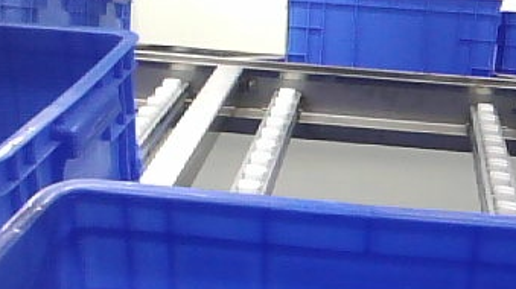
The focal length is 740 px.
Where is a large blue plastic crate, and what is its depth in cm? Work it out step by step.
Location: (352, 28)
Opposite edges: (288, 24), (495, 38)
Size in pixels = sqrt((495 - 288)^2 + (38 - 24)^2) = 207 px
Real size ≈ 39.4 cm
Depth = focal length * real size / size in pixels = 740 * 39.4 / 207 = 140.9 cm
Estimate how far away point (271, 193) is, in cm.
87.1
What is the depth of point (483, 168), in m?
0.912
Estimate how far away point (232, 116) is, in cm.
107.9
